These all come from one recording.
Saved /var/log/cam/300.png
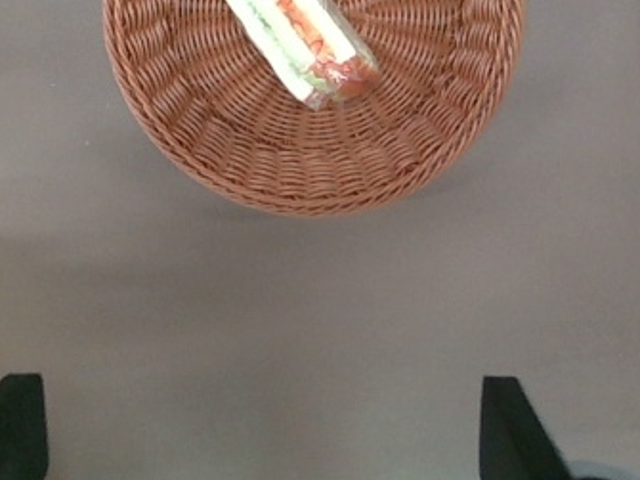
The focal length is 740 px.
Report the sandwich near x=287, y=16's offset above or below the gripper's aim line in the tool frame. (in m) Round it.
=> up 0.08
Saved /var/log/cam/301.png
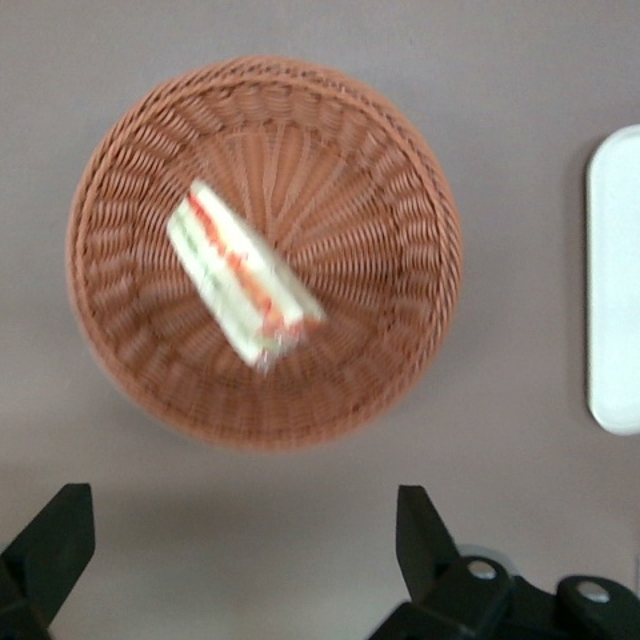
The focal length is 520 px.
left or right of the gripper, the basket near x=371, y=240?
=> right
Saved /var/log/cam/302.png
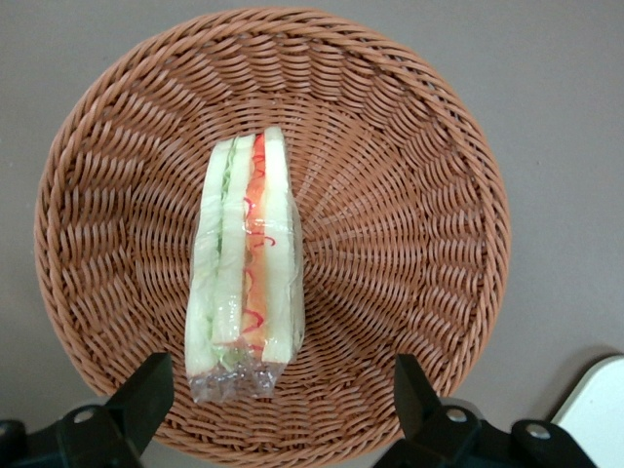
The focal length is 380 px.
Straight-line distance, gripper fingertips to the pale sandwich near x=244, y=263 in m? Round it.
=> 0.05
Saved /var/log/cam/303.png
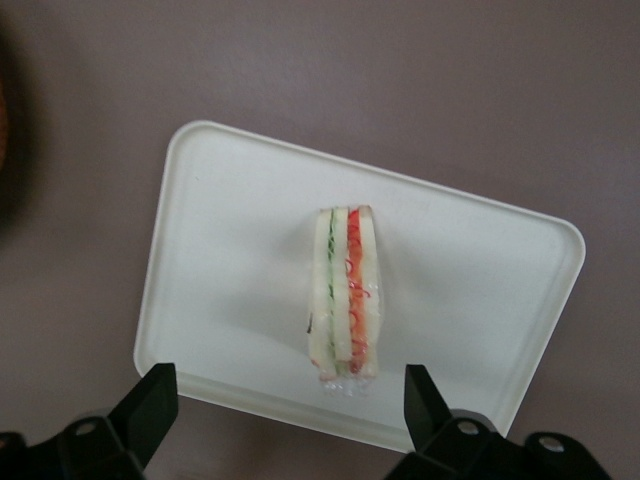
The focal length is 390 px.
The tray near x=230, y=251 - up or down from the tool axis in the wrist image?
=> up
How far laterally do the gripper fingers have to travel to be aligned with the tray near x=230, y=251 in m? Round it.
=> left 0.07
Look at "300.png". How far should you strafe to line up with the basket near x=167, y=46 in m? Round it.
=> left 0.10
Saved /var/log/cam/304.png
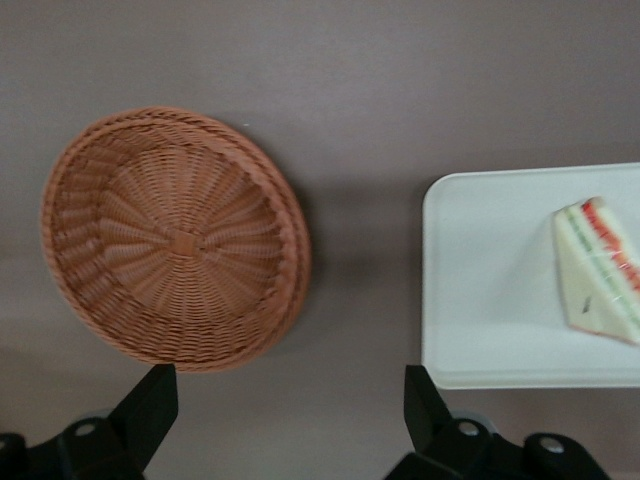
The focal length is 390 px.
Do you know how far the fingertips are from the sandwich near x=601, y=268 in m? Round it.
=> 0.36
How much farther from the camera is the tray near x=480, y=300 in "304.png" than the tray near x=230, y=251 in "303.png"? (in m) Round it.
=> 0.09
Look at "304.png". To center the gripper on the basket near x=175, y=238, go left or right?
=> left
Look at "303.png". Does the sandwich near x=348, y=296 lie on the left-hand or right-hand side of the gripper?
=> right
